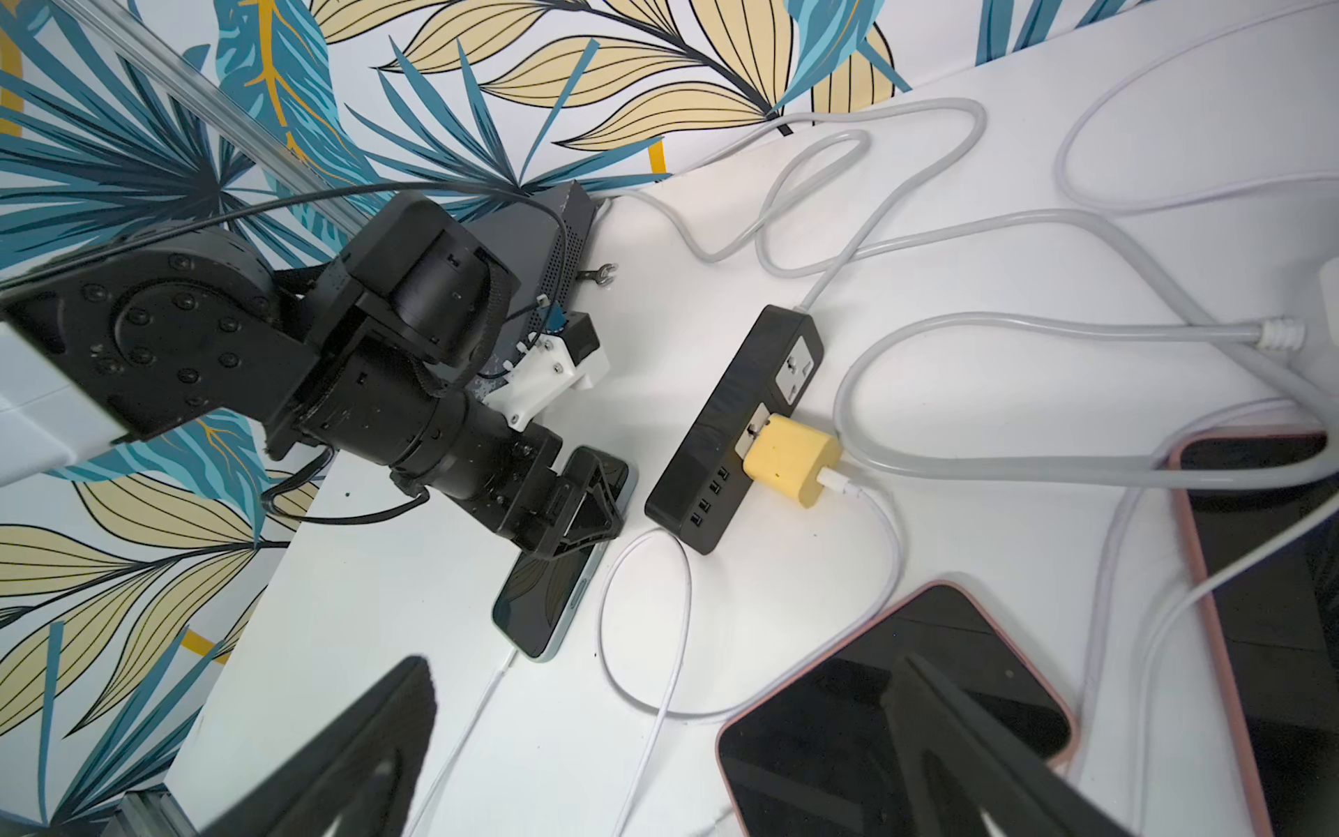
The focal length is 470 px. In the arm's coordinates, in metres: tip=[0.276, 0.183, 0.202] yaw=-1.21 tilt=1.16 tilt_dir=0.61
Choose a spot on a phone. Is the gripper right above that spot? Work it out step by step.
Phone: at (806, 757)
Going straight down, the gripper lands at: (848, 739)
Offset right in the picture ≈ -0.021 m
Offset up in the picture ≈ -0.006 m
Picture right, in the arm's axes = (cos(yaw), sin(yaw)) = (cos(-1.21), sin(-1.21)) = (0.353, -0.936)
Picture up, in the arm's axes = (-sin(yaw), cos(yaw)) = (0.936, 0.353)
Move = offset right · picture right + offset up · picture up = -0.021 · (0.353, -0.936) + (-0.006) · (0.936, 0.353) = (-0.013, 0.018) m
Goal = tip + move = (0.276, 0.183) + (-0.013, 0.018) = (0.263, 0.201) m
Distance to move = √((-0.013)² + 0.018²) = 0.022 m
Lined up (within 0.02 m)? 0.022 ≥ 0.02, so no
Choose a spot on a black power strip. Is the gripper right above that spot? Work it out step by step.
Black power strip: at (704, 483)
Going straight down, the gripper lands at: (848, 739)
Offset right in the picture ≈ -0.050 m
Offset up in the picture ≈ 0.119 m
Picture right, in the arm's axes = (cos(yaw), sin(yaw)) = (cos(-1.21), sin(-1.21)) = (0.353, -0.936)
Picture up, in the arm's axes = (-sin(yaw), cos(yaw)) = (0.936, 0.353)
Move = offset right · picture right + offset up · picture up = -0.050 · (0.353, -0.936) + 0.119 · (0.936, 0.353) = (0.094, 0.089) m
Goal = tip + move = (0.276, 0.183) + (0.094, 0.089) = (0.370, 0.272) m
Distance to move = √(0.094² + 0.089²) = 0.129 m
Lined up (within 0.02 m)? 0.129 ≥ 0.02, so no
